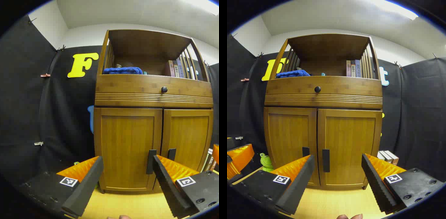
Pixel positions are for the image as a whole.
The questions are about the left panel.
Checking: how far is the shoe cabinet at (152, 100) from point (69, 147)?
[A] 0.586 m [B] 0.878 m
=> [B] 0.878 m
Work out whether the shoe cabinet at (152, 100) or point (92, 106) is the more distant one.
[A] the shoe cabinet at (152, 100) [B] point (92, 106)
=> [B] point (92, 106)
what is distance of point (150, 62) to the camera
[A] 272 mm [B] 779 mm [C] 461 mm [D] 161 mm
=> [B] 779 mm
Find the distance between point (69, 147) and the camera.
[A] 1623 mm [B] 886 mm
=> [B] 886 mm
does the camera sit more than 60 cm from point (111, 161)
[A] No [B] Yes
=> [A] No
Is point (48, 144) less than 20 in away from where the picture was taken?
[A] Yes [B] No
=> [B] No
